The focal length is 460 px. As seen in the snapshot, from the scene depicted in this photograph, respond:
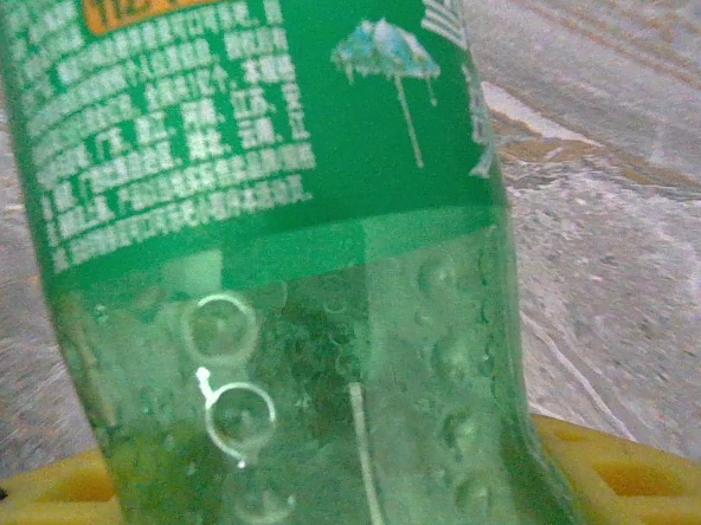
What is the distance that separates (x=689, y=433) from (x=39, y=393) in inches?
7.23

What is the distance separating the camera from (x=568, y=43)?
0.135 meters

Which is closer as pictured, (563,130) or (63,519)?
(63,519)

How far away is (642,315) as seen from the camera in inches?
5.27

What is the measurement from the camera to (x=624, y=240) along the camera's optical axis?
134mm

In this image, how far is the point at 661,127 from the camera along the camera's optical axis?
136 millimetres

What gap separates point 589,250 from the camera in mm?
133

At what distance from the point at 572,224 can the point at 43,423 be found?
0.511ft

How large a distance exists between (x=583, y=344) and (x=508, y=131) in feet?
0.215

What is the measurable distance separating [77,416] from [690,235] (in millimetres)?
182

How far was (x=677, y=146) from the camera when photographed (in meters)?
0.136

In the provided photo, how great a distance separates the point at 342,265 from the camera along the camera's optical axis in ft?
0.168

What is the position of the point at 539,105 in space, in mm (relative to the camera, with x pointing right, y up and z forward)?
(55, 46, 134)

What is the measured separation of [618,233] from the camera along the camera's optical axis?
13.4cm

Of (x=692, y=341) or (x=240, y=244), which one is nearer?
(x=240, y=244)

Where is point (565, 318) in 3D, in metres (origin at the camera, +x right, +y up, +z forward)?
(0.062, -0.016, 0.132)

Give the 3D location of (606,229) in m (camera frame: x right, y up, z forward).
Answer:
(0.075, 0.010, 0.134)

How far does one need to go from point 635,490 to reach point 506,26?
0.122 meters

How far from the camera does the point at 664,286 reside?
13.5 centimetres

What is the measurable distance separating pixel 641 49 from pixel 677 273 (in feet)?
0.224

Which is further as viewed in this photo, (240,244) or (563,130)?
(563,130)
